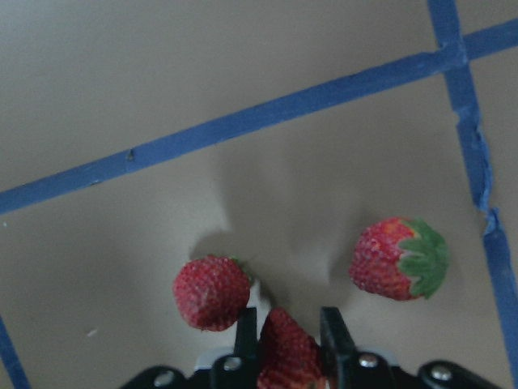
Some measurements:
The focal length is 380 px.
Input: With respect to the gripper, is the strawberry located at (400, 261) located on the left or on the right?
Output: I'm going with right.
Input: Relative to the claw's center line in the wrist camera, how far up or down is the strawberry located at (400, 261)?
Output: It's 3.7 centimeters up.
Input: What depth would a depth sensor at the camera report for the strawberry located at (400, 261)?
Output: It's about 13.3 centimeters away.
